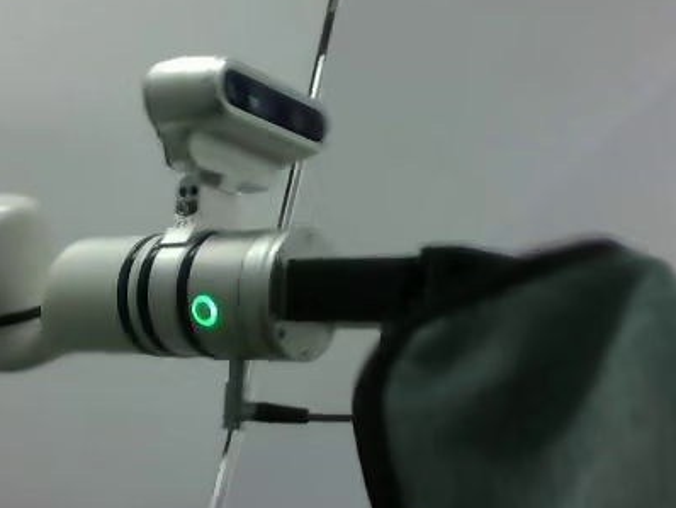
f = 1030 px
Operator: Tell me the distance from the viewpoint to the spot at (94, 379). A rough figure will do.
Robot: 739mm
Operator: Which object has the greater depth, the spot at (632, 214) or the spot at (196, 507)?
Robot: The spot at (632, 214)
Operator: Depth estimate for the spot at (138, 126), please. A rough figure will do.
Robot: 816mm
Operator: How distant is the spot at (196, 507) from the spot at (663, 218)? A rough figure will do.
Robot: 491mm
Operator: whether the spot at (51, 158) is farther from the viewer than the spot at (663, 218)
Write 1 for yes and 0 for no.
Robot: 0
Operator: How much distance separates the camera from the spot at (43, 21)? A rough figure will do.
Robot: 834mm
